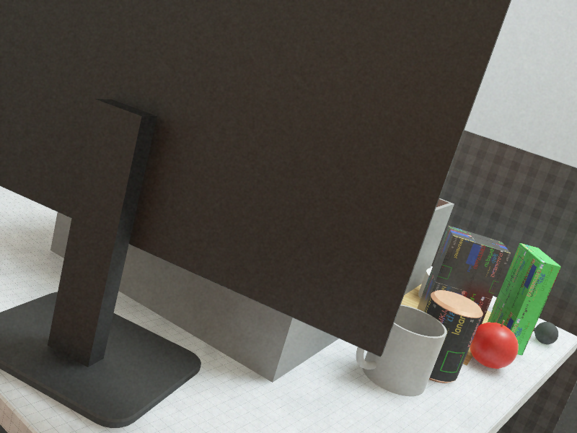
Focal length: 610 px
Checking: how far is the mug @ [406, 353] from my camera right now? Report lengths in centimeters. Number only. 77.0
From the camera, how far is the box @ [467, 268]? Report lengths in centimeters. Number only. 99.5
Which would the camera see as farther away: the can @ [458, 330] or the spot at pixel [447, 68]? can @ [458, 330]
Camera-to-ball @ [546, 333] range? Report lengths in centimeters. Number only. 108.0
Camera distance of the spot at pixel [446, 234]? Report lengths in centimeters. Number only. 103.6
